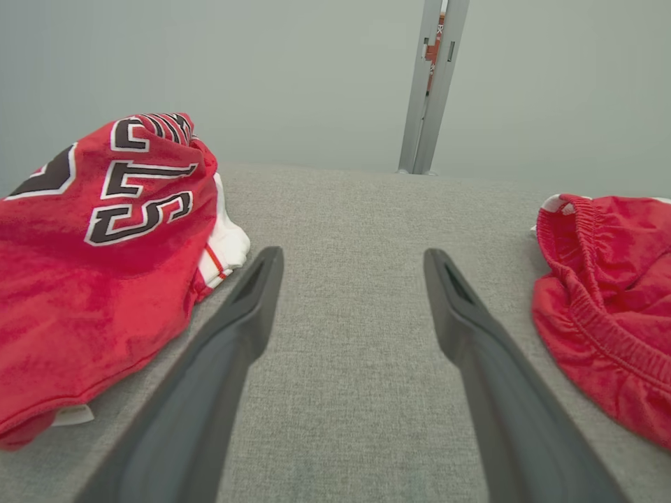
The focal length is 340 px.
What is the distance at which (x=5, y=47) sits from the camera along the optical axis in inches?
23.51

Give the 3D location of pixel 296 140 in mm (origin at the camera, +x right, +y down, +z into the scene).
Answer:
(-81, -235, 709)

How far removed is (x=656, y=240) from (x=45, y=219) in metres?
0.377

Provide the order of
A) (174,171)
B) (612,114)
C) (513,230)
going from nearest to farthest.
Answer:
(174,171) < (513,230) < (612,114)

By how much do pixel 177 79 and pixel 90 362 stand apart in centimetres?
63.9

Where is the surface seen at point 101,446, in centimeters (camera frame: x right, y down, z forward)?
(-11.2, 9.4, 16.4)

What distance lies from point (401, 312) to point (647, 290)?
160mm

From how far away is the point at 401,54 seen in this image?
0.613m

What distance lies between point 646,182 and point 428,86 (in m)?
0.584

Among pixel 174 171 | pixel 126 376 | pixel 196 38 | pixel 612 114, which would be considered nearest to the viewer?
pixel 126 376

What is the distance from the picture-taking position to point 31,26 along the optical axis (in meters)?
0.580

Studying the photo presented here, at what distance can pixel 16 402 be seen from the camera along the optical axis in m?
0.134

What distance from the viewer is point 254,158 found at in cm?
73.3

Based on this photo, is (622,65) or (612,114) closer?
(622,65)

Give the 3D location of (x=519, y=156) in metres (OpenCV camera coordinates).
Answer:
(0.403, -0.209, 0.727)

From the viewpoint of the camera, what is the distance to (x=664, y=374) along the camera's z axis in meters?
0.166

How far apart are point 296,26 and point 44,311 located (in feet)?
1.984

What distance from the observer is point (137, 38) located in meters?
0.597

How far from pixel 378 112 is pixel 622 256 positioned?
1.797ft

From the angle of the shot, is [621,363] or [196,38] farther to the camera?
[196,38]

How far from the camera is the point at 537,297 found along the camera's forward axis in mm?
226

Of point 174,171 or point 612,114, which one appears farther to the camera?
point 612,114

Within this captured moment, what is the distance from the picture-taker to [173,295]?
0.685ft
